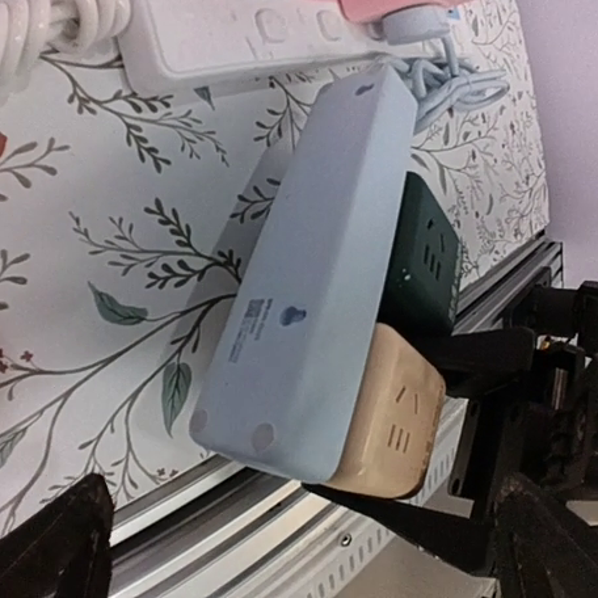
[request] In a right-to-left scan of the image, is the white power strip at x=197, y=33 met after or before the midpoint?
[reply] after
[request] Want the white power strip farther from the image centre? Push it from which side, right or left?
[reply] right
